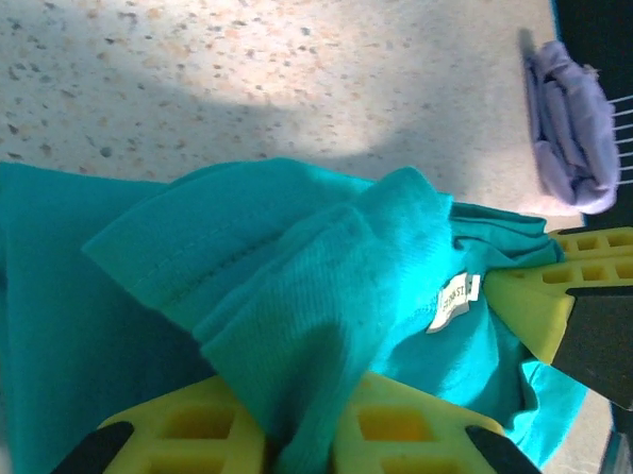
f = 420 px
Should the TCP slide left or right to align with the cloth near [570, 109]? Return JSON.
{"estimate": "right"}
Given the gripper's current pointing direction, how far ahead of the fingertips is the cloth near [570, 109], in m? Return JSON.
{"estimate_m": 0.337}
